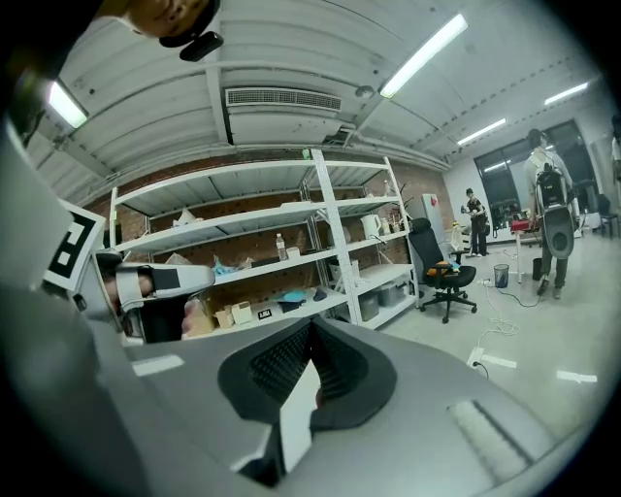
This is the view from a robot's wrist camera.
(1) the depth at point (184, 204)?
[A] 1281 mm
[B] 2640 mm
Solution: A
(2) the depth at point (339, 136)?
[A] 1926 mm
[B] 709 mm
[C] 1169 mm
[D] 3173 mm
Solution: A
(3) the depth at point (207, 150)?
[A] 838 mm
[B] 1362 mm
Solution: B
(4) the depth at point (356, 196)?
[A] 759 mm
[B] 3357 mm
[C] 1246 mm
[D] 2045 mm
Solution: D
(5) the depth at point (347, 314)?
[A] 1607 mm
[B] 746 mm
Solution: A
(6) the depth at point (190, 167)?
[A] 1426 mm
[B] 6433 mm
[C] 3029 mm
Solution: A
